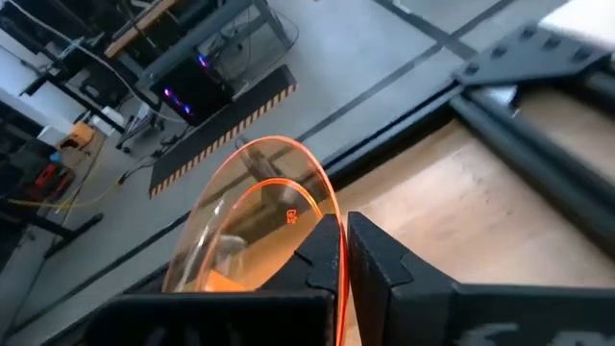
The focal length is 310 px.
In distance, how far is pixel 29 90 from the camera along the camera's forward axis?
9.264ft

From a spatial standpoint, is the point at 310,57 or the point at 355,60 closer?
the point at 355,60

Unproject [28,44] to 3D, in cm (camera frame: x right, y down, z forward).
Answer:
(-274.0, -122.1, 295.3)

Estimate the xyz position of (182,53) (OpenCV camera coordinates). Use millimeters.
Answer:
(-1073, -961, 2498)

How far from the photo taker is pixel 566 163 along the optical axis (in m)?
0.150

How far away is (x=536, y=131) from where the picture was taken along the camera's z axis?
16.8 cm

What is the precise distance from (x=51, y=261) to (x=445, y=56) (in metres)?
3.653

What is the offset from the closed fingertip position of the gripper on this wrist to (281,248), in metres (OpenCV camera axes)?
(-0.027, 0.018, 0.043)

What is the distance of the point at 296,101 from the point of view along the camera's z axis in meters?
2.083

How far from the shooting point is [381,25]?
205.8 centimetres

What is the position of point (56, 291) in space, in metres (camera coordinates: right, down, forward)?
(-2.057, 0.942, 2.450)

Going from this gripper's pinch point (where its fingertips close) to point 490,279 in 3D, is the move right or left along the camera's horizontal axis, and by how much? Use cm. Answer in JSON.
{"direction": "right", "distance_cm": 7.8}

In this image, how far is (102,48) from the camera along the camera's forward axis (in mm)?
2901

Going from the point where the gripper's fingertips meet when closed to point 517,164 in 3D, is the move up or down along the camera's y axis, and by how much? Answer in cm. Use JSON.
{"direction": "up", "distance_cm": 2.3}

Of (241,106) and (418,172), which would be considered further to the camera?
(241,106)

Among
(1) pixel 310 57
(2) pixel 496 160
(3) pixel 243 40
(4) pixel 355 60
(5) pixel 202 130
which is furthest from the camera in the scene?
(3) pixel 243 40

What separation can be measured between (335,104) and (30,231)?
167.13 inches

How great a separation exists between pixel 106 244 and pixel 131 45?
5.555 feet

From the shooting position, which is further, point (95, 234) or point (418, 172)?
point (95, 234)

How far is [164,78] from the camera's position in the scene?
2548 millimetres

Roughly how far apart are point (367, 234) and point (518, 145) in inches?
5.29

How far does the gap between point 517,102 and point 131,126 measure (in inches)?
156.88

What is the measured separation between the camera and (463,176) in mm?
198

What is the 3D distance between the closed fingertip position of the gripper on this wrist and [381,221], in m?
0.109

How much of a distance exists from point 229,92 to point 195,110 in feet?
1.102

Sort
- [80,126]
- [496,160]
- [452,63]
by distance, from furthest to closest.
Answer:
[80,126] > [452,63] > [496,160]

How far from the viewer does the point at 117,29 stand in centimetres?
286.4
